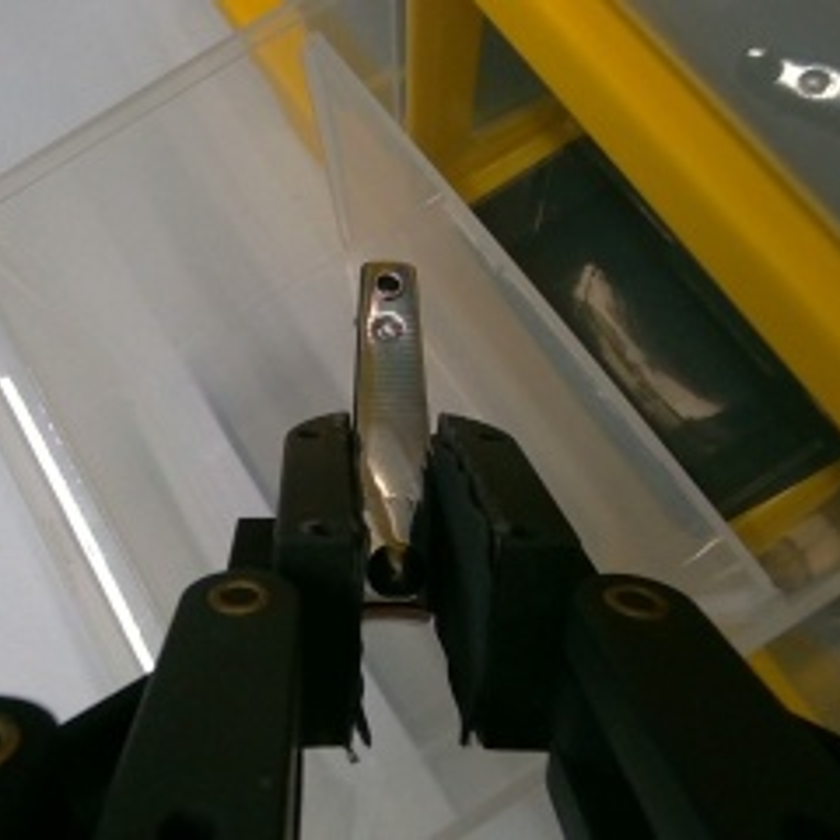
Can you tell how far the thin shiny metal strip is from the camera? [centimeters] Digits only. 9.3
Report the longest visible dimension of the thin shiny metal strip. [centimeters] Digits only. 4.0
